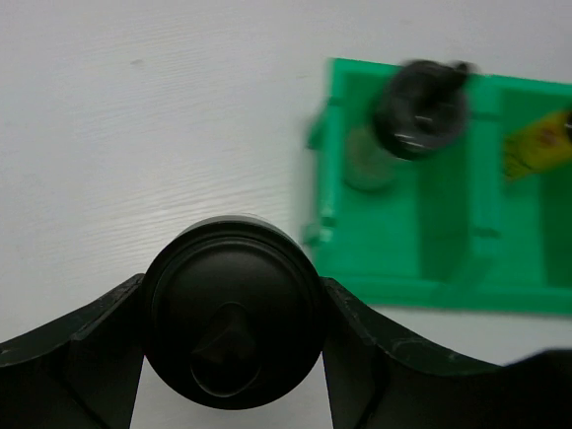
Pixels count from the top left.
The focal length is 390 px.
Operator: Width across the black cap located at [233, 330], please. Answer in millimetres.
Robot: 56
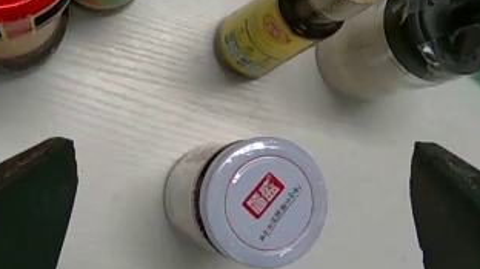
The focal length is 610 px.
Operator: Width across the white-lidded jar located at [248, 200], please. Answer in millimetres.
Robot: 57
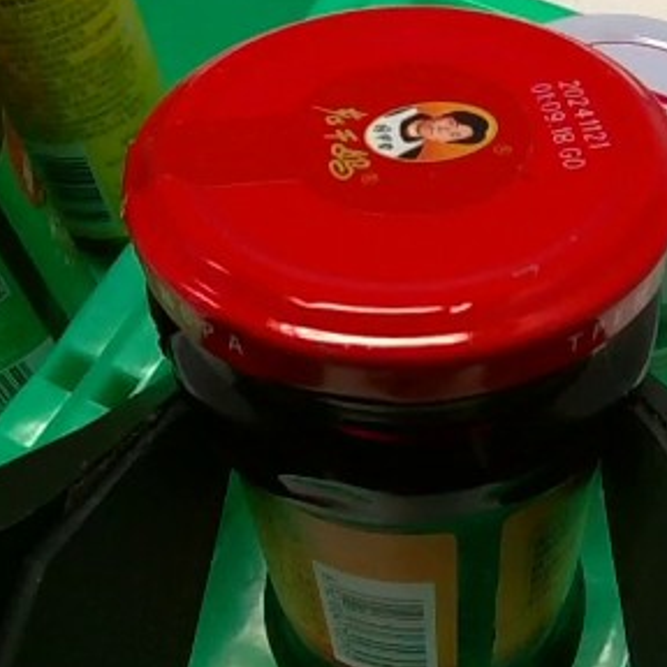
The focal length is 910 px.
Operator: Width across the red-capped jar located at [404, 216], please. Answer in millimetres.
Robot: 54
